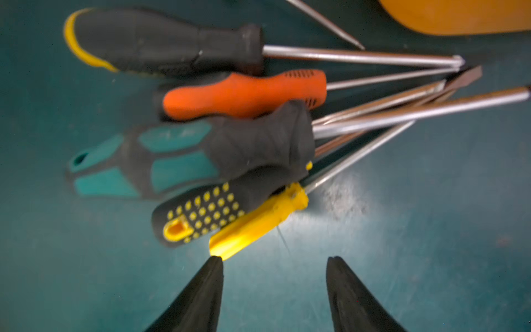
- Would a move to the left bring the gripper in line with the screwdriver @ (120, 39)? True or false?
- True.
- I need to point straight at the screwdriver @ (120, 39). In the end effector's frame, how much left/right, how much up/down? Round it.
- 6 centimeters left and 10 centimeters up.
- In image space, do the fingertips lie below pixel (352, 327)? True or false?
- False.
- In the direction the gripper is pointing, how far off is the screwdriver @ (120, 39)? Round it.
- Roughly 3 centimeters.
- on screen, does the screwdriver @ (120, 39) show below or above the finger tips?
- Above.
